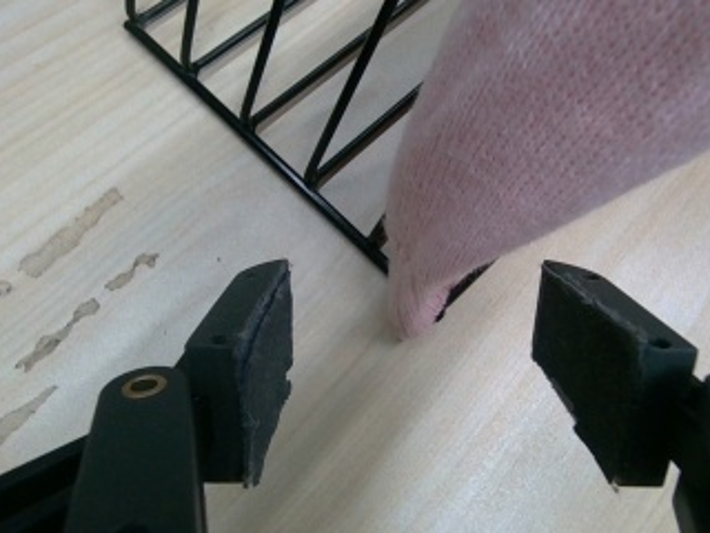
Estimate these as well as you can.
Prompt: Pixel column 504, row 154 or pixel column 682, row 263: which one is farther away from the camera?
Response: pixel column 682, row 263

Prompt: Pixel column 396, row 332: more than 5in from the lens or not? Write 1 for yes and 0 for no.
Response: 1

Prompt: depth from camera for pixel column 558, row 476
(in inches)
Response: 6.1in

